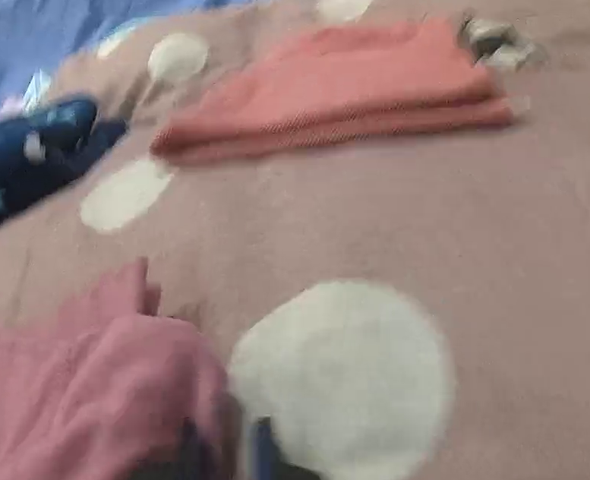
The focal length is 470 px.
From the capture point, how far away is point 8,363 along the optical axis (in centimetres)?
16.8

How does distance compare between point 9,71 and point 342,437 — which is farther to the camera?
point 9,71

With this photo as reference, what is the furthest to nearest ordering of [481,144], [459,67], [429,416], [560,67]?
1. [560,67]
2. [459,67]
3. [481,144]
4. [429,416]

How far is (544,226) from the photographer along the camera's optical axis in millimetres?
146

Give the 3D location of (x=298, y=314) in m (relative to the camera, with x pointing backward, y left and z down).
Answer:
(-0.149, -0.001, 0.024)

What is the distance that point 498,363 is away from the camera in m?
0.12

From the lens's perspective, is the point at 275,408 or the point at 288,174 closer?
the point at 275,408

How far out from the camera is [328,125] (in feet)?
0.74

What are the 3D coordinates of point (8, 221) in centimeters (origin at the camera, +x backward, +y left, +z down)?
(-33.0, 23.1, -2.2)

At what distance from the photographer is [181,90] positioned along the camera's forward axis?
0.48 meters

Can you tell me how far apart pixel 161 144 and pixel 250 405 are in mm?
168

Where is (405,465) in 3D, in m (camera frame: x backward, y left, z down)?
(-0.107, -0.030, 0.056)

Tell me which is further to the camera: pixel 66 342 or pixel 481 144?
pixel 481 144

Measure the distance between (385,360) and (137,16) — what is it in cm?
89.0

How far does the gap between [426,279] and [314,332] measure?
4.0 centimetres

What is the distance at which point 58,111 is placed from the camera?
41.4 cm

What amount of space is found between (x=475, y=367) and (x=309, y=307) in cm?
5.7

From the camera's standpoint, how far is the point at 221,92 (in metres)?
0.28

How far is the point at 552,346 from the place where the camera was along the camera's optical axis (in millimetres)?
115

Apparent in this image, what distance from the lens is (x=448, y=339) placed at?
12.9 cm

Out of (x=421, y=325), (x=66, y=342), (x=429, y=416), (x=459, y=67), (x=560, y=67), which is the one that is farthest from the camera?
(x=560, y=67)

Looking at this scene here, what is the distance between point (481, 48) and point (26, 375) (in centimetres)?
41.6

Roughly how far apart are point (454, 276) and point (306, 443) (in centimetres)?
7.0
